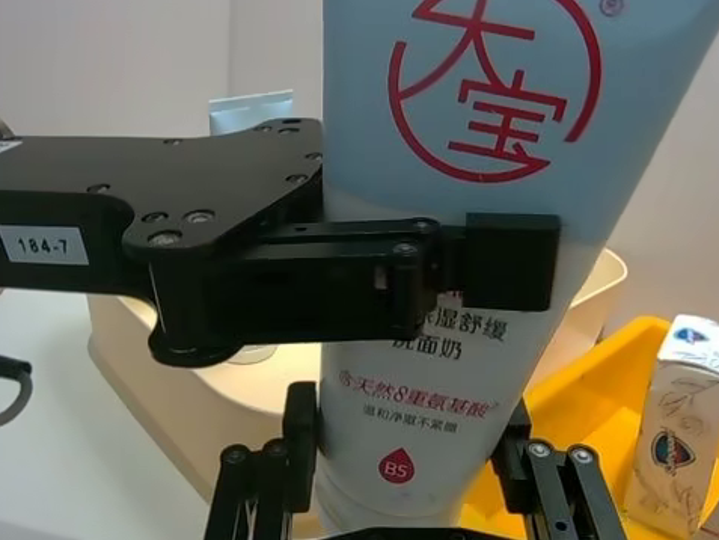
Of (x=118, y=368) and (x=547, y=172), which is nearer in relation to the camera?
(x=547, y=172)

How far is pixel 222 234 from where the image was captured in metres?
0.10

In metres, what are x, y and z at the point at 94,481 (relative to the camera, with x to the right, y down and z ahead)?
(-0.136, 0.109, 0.301)

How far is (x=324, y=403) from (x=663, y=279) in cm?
37.4

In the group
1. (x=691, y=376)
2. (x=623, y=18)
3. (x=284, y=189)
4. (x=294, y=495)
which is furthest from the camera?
(x=691, y=376)

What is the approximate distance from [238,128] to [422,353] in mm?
238

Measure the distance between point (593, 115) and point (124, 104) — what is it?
0.67 m

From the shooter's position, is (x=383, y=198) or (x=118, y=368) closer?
(x=383, y=198)

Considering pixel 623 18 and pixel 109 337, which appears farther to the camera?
pixel 109 337

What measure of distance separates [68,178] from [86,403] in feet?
0.85

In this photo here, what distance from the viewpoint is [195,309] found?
103 millimetres

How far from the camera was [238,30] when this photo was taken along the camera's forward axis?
76.0 cm

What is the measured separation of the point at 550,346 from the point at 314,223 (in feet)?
0.94

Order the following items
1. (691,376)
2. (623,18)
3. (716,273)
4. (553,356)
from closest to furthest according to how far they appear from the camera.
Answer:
1. (623,18)
2. (691,376)
3. (553,356)
4. (716,273)

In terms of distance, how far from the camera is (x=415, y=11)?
0.10 meters

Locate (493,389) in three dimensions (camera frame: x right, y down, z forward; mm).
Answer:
(32, 29, 142)

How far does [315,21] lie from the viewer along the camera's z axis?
0.66 m

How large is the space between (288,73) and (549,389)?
21.64 inches

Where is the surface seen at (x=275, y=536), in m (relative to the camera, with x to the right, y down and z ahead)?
(-0.019, 0.059, 0.130)

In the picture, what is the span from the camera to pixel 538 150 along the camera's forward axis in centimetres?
11.2

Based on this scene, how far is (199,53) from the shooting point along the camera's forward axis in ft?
2.40

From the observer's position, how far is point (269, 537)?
5.11 inches

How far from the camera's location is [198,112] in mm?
766
